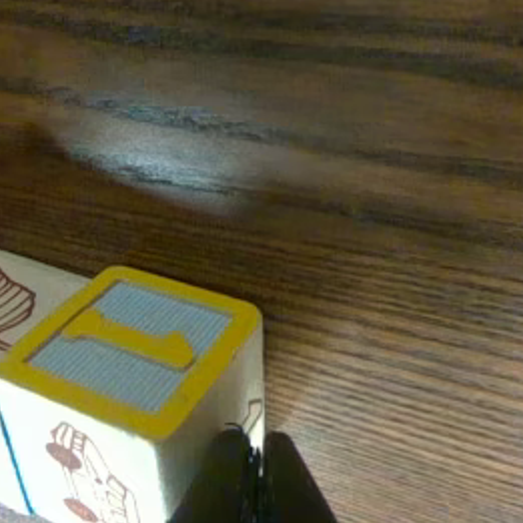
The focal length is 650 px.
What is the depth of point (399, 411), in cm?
9.8
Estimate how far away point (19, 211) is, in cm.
12.0
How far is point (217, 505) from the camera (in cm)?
6.9
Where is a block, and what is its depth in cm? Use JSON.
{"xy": [129, 377], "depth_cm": 8.8}
